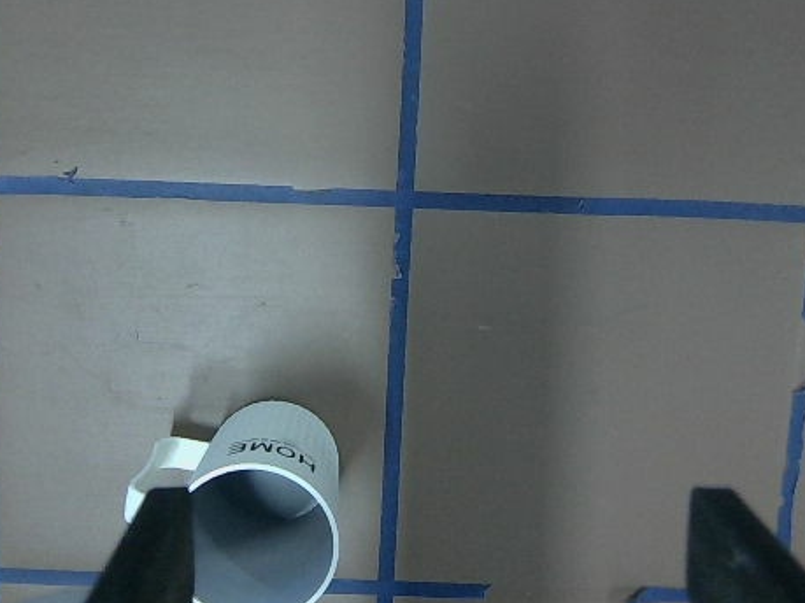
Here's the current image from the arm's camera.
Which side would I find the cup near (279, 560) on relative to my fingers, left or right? Left
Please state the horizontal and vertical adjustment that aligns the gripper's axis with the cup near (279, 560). Left by 6.3 cm, down by 15.9 cm
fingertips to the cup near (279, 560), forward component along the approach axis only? 26.8 cm
